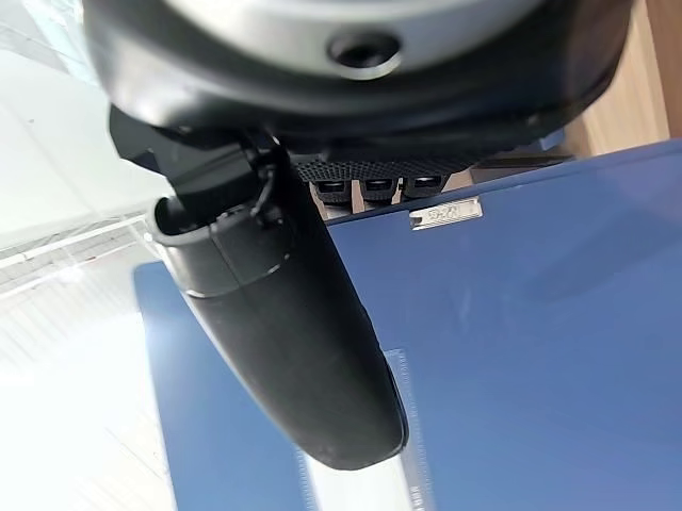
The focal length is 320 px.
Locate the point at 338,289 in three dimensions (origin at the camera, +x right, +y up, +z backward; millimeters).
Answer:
(-1, -6, -76)

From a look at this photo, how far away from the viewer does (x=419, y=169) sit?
0.074 m

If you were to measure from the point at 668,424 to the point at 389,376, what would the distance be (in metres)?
0.155

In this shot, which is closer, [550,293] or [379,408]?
[379,408]

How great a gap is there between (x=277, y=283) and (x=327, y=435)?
0.046 meters

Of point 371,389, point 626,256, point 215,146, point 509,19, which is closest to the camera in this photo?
point 509,19

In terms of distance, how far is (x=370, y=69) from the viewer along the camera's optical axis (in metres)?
0.045

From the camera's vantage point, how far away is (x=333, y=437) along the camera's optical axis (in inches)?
3.34

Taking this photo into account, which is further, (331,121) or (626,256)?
(626,256)

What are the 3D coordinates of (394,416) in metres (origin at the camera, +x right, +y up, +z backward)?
(0.015, -0.042, -0.089)

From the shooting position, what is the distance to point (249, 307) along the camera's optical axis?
0.223ft

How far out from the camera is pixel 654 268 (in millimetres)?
143

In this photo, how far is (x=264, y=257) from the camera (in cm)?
6.4

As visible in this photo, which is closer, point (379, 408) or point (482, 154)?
point (482, 154)

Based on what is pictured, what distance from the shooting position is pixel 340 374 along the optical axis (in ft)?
0.257

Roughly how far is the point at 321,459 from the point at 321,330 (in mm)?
43

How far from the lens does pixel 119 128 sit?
0.059 metres

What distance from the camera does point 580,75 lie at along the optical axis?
4.6 centimetres

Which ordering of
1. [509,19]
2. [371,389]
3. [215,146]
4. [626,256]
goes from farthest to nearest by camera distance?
[626,256] → [371,389] → [215,146] → [509,19]

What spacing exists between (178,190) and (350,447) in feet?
0.251

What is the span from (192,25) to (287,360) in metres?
0.063

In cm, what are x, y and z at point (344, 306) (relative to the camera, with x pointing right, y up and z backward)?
(0.1, -1.0, -7.8)
